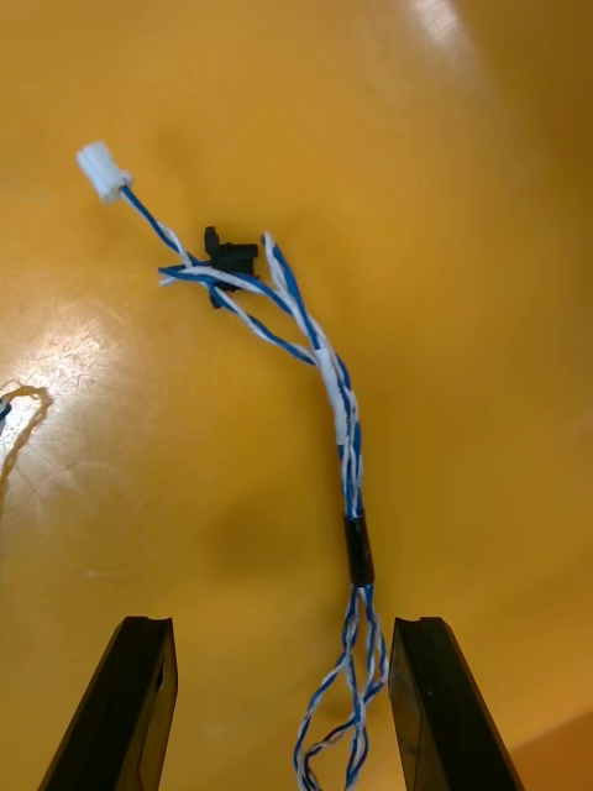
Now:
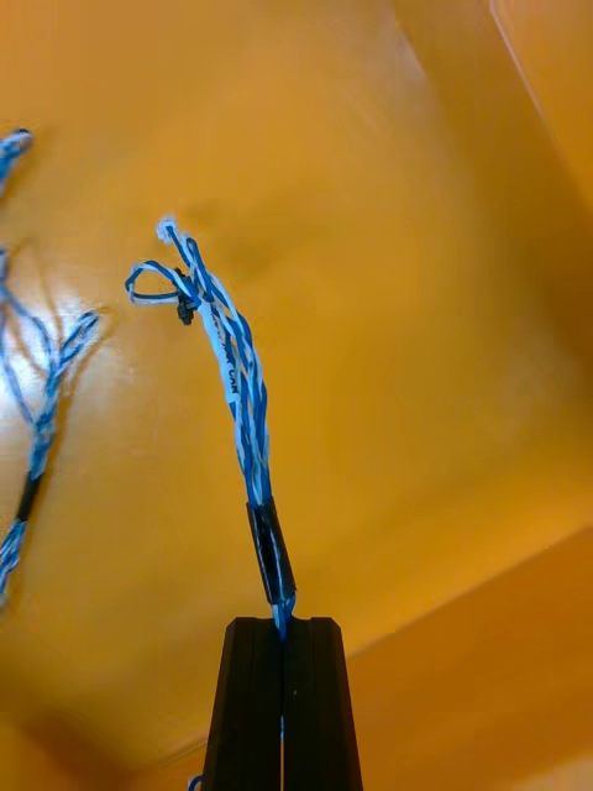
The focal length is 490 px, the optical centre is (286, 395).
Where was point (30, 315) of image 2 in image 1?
out of view
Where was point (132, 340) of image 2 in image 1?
[65, 427]
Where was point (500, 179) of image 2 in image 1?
out of view
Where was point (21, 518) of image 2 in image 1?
out of view
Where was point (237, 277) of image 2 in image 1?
[201, 328]
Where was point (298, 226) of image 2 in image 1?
[283, 247]
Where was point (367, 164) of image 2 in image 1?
[381, 143]
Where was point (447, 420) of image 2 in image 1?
[524, 505]
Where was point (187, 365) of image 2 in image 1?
[144, 455]
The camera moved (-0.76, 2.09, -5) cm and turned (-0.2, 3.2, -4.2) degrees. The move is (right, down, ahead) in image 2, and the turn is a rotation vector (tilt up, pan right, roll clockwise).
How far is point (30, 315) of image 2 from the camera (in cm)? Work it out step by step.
Same point in image 1: out of view, so can't triangulate
Depth ≈ 15.7 cm
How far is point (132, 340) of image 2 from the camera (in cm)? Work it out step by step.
Same point in image 1: (65, 427)
Lens distortion: small
Corrected for the turn = (65, 427) rotated by (0.2, -3.2, 4.2) degrees = (29, 408)
Shift in x = 29 - 132 = -103 px
Pixels from centre = 29 - 286 = -257 px
Depth = (focal length · move right - pixels from centre · move ahead) / shift = (490 · (-0.76) - (-257) · (-5)) / (-103) = (-372.4 - 1285) / (-103) = -1657.4 / (-103) = 16.1 cm
